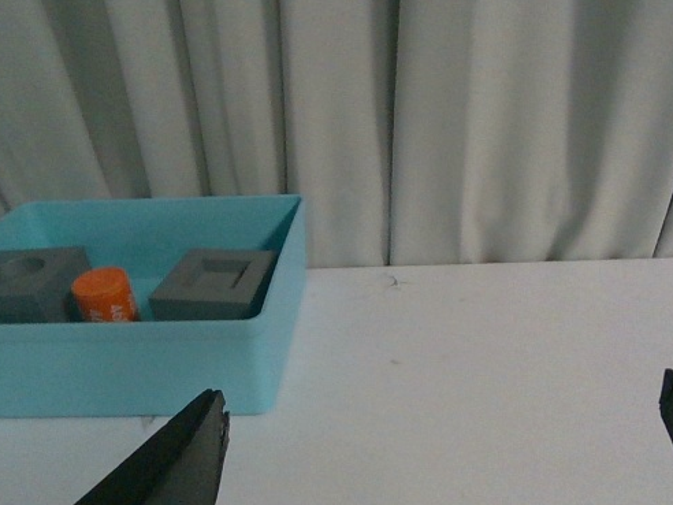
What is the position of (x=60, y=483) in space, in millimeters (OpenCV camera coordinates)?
(-203, 171, 409)

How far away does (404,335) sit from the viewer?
1.752 ft

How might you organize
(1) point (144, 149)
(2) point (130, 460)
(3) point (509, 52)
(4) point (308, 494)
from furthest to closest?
(1) point (144, 149), (3) point (509, 52), (4) point (308, 494), (2) point (130, 460)

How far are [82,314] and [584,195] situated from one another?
0.526 m

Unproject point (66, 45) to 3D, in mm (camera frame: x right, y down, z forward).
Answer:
(-261, -200, 552)

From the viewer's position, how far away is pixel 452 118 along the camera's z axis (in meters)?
0.545

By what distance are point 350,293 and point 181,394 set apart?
0.744 ft

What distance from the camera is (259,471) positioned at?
40.6 centimetres

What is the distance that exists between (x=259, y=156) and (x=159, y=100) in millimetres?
111

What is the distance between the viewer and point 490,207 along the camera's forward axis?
0.614 m

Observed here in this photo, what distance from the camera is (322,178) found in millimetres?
595

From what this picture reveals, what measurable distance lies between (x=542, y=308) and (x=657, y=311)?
117 mm

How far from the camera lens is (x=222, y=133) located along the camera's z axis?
58.0 cm

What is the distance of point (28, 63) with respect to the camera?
544mm

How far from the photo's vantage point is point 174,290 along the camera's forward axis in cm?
47.4

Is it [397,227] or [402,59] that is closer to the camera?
[402,59]

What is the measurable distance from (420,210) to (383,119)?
10.8cm

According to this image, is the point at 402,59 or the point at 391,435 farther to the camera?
the point at 402,59

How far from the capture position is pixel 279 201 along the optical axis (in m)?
0.592

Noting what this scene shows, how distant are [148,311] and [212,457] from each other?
53.7cm

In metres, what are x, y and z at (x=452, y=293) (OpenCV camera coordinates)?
(0.128, 0.045, 0.594)

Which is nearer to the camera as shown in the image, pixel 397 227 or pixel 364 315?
pixel 364 315

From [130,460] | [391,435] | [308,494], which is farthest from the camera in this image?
[391,435]
